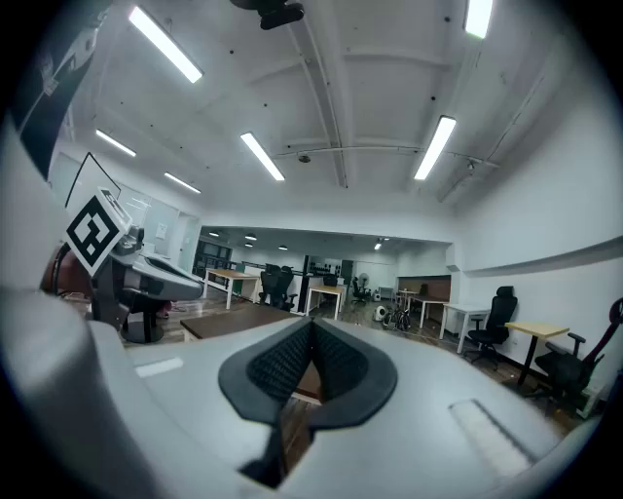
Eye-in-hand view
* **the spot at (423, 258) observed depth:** 4.325 m.
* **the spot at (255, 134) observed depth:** 2.300 m.
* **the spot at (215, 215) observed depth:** 4.600 m.
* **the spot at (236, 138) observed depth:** 2.359 m.
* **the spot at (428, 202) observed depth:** 2.986 m.
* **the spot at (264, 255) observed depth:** 5.190 m.
